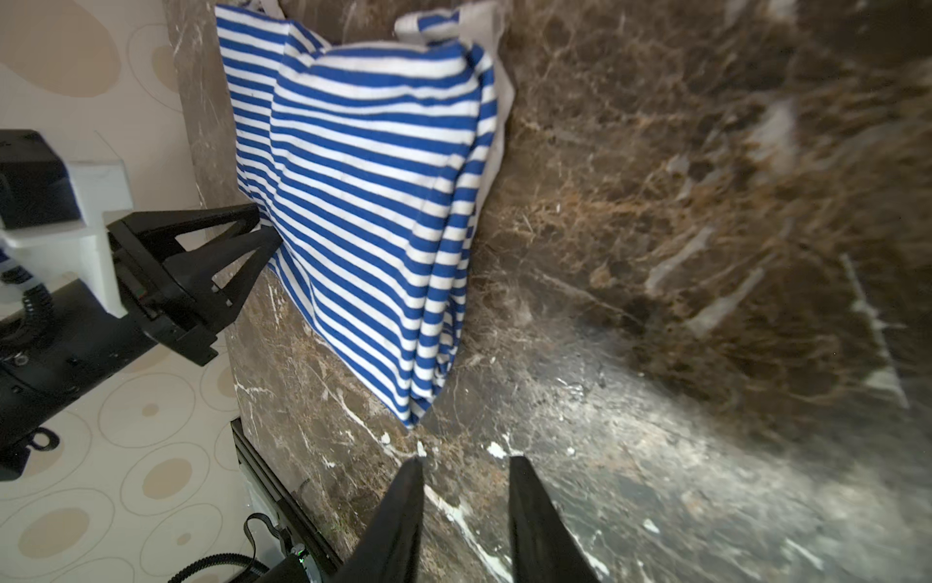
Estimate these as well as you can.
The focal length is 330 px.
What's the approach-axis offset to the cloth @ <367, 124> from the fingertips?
Roughly 10.5 cm

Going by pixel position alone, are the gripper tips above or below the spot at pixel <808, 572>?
Above

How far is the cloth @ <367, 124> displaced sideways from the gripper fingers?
4.7 cm left

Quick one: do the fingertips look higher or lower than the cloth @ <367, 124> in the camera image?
Lower

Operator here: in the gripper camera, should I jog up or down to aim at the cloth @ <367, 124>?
Up

